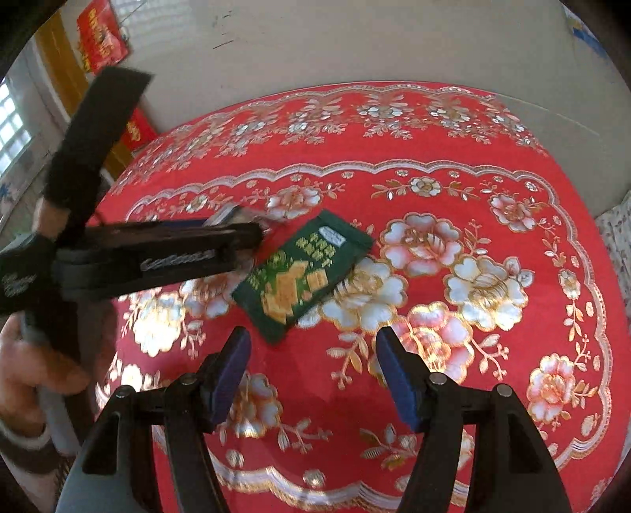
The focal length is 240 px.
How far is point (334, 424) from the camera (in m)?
0.112
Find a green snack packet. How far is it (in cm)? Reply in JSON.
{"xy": [302, 274], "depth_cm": 15.3}
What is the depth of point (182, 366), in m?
0.147
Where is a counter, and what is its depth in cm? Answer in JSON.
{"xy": [473, 166], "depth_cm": 18.9}
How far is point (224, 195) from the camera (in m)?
0.239
